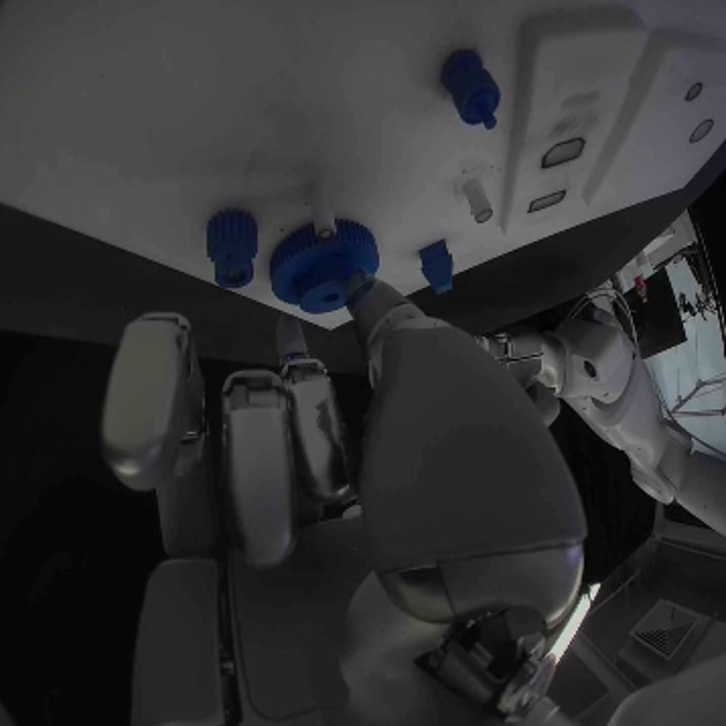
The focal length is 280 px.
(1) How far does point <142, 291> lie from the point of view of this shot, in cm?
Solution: 12.1 centimetres
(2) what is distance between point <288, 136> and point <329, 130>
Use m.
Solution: 0.014 metres
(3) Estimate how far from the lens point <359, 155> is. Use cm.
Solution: 9.5 centimetres
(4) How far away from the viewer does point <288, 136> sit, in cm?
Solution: 7.9 centimetres
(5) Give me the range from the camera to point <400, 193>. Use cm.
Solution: 12.1 centimetres
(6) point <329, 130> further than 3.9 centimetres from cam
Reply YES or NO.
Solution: YES
